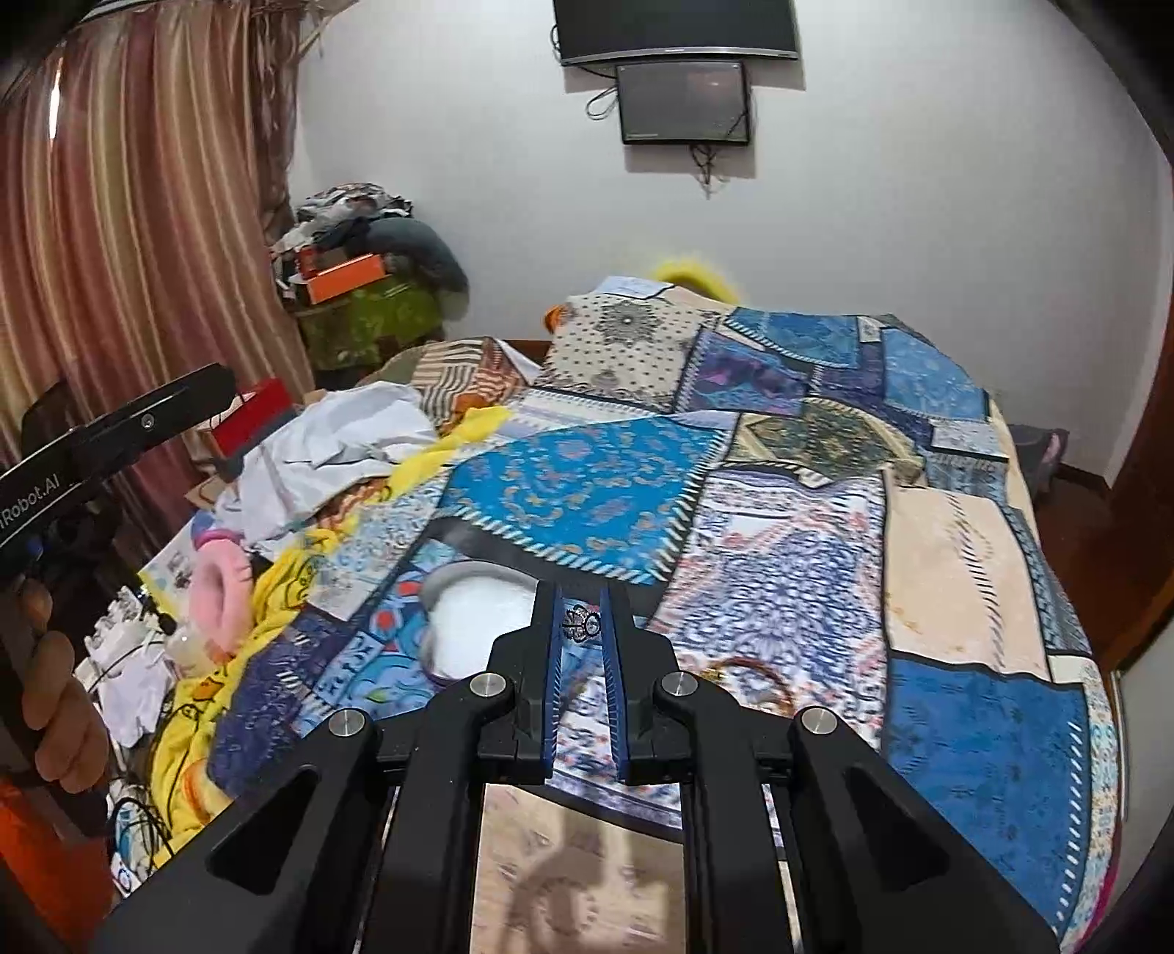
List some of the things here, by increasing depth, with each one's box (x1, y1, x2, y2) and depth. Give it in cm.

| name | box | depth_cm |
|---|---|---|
| patchwork bedspread | [207, 288, 1118, 950] | 29.8 |
| pink ring cushion | [189, 539, 253, 663] | 55.6 |
| white cloth | [214, 382, 437, 546] | 79.6 |
| orange box | [307, 254, 386, 304] | 128.8 |
| green storage box | [295, 276, 442, 371] | 142.3 |

